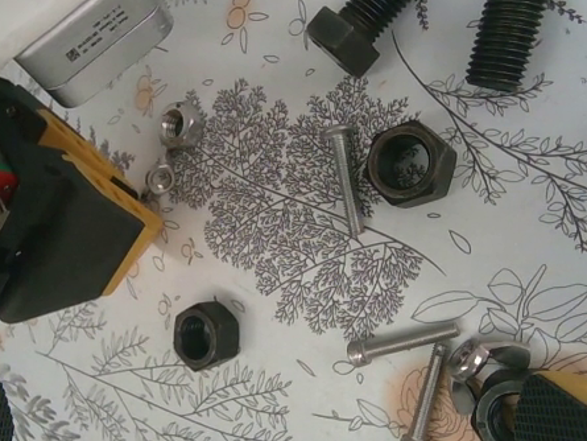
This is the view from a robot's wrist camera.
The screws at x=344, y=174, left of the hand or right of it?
right

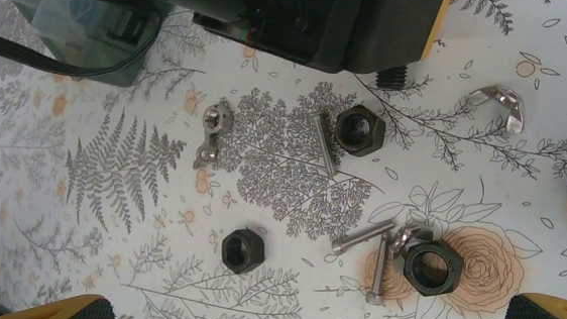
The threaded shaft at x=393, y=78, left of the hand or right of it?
right

